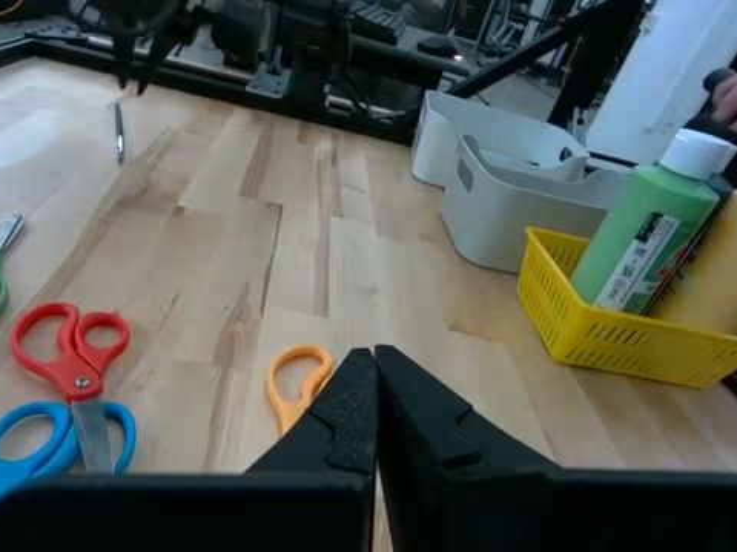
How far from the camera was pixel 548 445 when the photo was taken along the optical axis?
0.961 feet

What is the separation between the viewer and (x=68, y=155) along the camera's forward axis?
424 mm

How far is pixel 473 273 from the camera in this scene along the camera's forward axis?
17.48 inches

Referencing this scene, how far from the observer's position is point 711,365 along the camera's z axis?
36.5 cm

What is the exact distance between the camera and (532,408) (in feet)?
1.03

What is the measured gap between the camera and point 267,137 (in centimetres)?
60.5

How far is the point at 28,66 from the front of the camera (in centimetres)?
58.5

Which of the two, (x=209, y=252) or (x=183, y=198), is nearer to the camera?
(x=209, y=252)

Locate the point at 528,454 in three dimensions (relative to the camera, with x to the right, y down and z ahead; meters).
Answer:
(0.020, 0.022, 0.064)

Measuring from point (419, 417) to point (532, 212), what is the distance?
37.6 centimetres

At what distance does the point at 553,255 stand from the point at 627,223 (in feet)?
0.33

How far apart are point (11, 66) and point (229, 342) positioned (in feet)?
1.79

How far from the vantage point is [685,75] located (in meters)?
3.41

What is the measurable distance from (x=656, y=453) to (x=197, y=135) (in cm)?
51.1

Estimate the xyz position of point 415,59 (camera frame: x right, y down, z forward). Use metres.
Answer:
(0.097, -0.463, 1.074)

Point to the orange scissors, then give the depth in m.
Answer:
[294,382], 0.271 m

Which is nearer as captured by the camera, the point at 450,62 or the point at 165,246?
the point at 165,246

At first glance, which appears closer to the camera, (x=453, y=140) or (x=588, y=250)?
(x=588, y=250)
